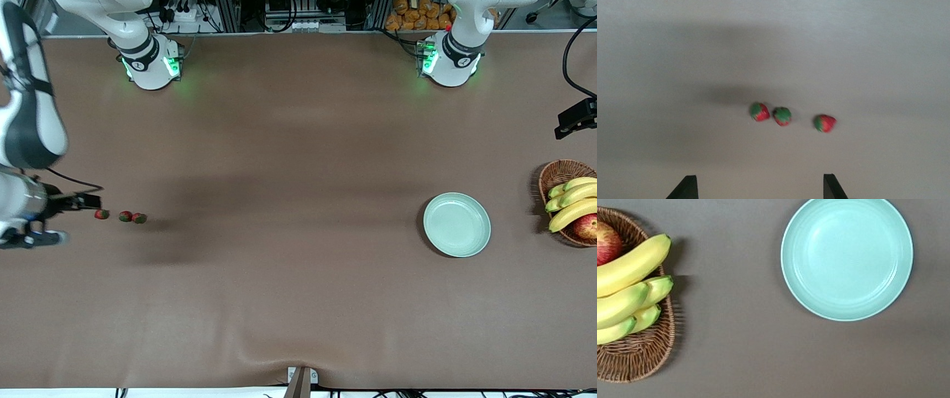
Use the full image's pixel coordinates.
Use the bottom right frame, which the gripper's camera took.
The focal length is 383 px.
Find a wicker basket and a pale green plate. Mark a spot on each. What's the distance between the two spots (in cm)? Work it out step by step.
Wicker basket: pixel (625, 358), depth: about 63.5 cm
Pale green plate: pixel (847, 254), depth: about 59.2 cm
Gap across the image: about 40.3 cm
Depth gap = 63.5 - 59.2 = 4.3 cm
Total distance = sqrt(gap across the image^2 + depth gap^2) = sqrt(40.3^2 + 4.3^2) = 40.5 cm
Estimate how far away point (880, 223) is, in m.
0.577
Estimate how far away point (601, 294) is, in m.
0.530
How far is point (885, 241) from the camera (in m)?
0.583
